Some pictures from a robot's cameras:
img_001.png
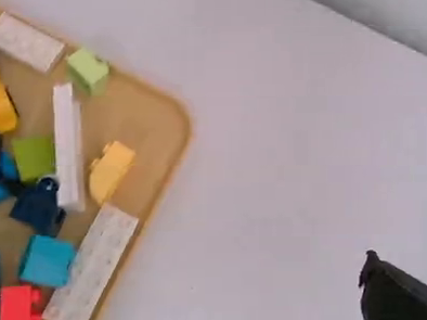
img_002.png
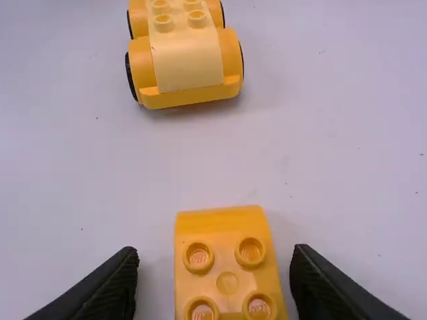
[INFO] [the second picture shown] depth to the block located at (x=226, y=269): 3.1 in
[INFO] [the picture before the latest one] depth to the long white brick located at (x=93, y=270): 12.6 in
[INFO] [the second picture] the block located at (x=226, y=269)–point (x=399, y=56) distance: 7.2 in
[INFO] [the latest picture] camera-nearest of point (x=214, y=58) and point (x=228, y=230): Point (x=228, y=230)
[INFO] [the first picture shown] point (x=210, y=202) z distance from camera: 14.6 in
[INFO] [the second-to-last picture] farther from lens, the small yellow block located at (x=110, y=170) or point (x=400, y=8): Point (x=400, y=8)
